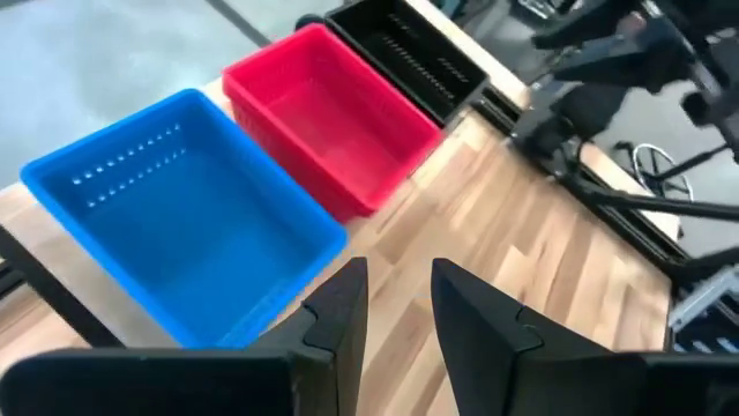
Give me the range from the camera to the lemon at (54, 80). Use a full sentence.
There isn't a lemon in this view.
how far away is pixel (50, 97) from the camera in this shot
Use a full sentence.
The distance from the camera to pixel (50, 97) comes out to 126.5 centimetres.
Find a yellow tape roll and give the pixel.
I can't spot any yellow tape roll.
